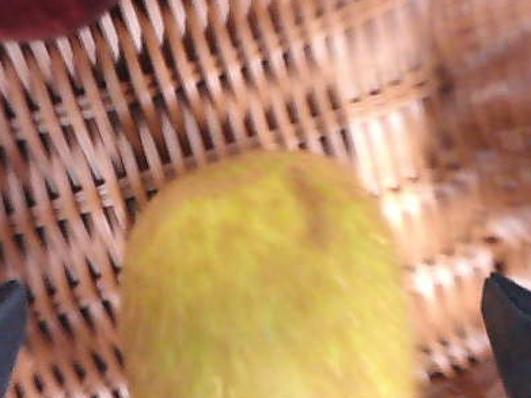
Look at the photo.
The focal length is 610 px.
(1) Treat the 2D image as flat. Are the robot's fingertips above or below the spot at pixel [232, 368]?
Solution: above
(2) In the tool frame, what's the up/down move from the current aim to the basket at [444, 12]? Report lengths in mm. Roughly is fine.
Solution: up by 51 mm
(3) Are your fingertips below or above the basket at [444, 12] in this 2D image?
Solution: below
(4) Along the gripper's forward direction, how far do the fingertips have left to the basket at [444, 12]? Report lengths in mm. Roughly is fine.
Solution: about 32 mm
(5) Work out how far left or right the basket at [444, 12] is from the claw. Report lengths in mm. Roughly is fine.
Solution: right by 40 mm
